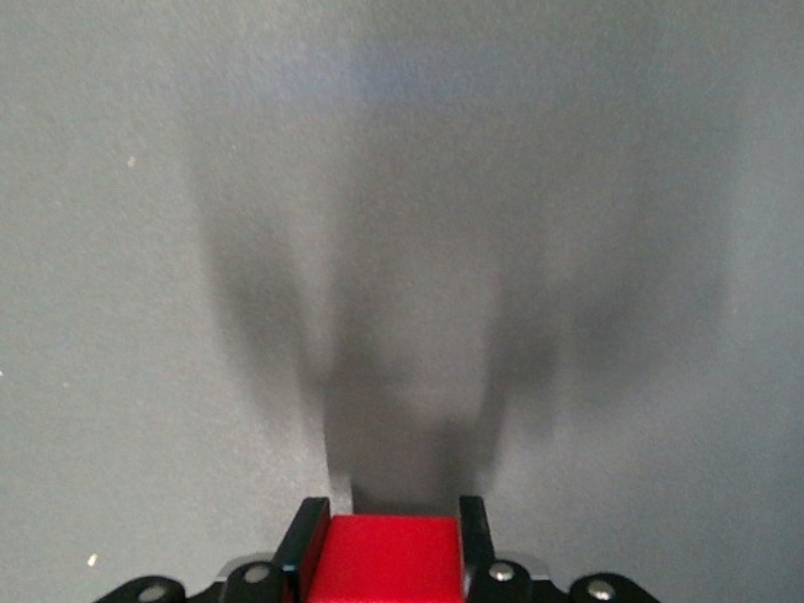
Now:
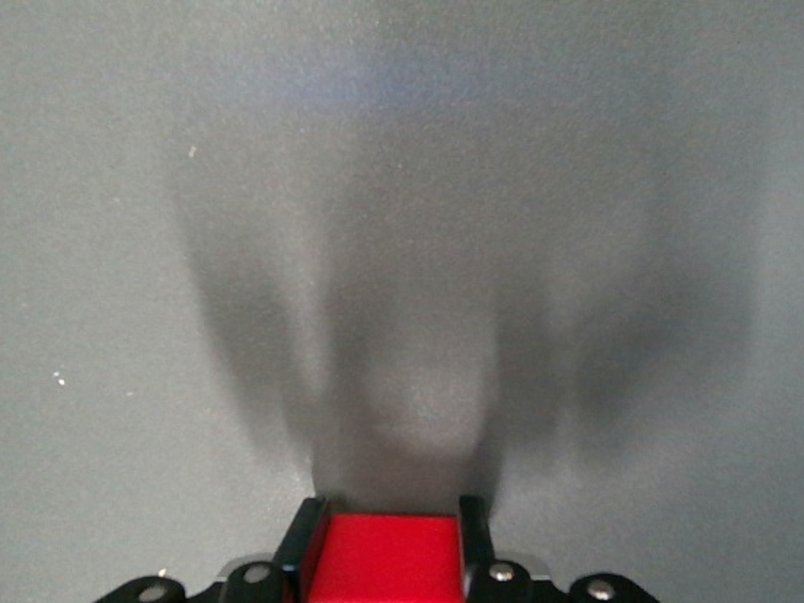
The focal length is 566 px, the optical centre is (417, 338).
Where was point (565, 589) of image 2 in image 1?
on the gripper
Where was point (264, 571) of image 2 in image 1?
on the gripper
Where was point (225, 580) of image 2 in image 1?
on the gripper
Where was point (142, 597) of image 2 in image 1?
on the gripper
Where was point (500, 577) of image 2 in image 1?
on the gripper
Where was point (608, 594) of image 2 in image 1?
on the gripper
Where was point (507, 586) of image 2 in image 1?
on the gripper
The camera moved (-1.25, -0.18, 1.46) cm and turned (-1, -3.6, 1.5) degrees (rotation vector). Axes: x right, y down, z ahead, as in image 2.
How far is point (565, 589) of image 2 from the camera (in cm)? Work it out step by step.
In image 1: it moves with the camera, so can't triangulate
Depth by eye ≈ 16.3 cm
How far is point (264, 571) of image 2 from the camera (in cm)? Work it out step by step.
In image 1: it moves with the camera, so can't triangulate
Depth by eye ≈ 11.7 cm
